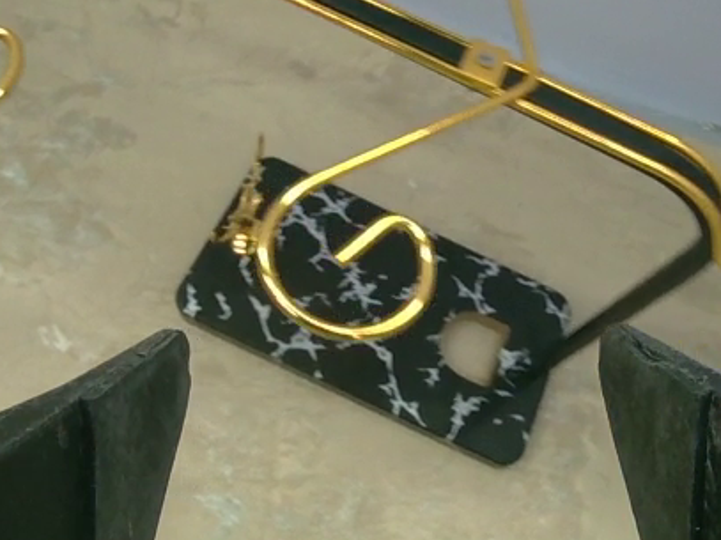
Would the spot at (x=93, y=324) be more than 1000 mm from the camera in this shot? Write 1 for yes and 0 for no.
0
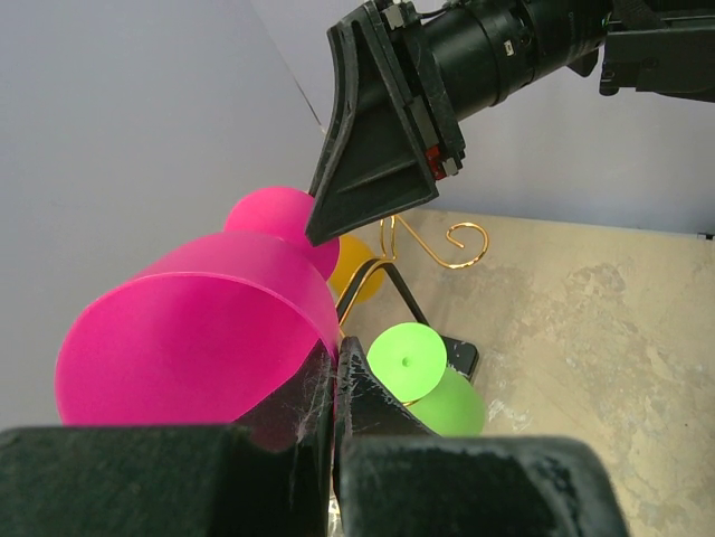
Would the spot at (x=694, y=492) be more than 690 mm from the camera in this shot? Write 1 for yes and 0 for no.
0
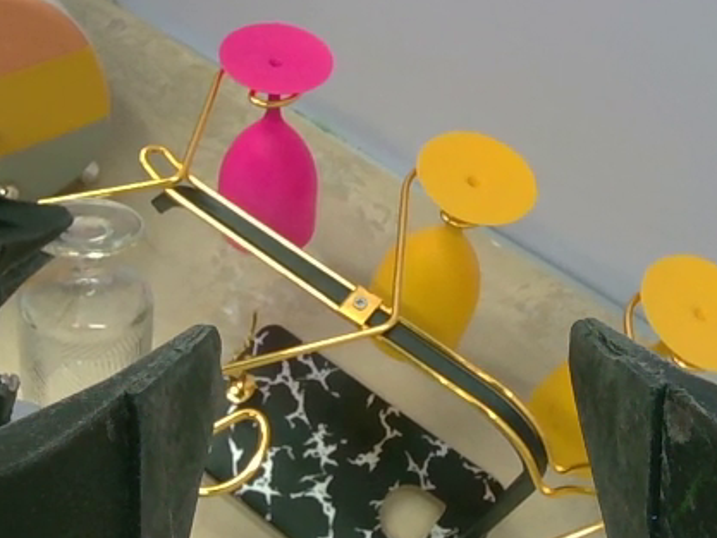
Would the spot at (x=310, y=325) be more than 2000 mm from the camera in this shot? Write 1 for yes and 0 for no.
0
